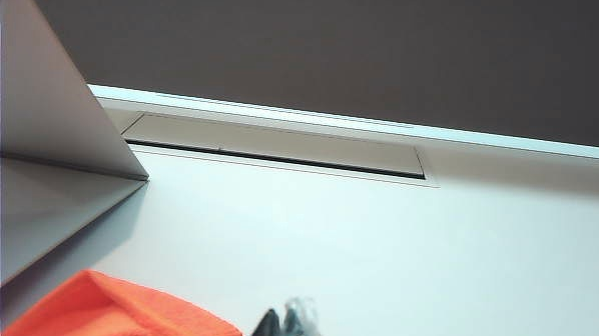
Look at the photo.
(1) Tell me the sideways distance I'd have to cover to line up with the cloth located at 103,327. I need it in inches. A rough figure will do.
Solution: About 4 in to the left.
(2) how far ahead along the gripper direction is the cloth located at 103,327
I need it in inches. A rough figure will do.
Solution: About 3 in.
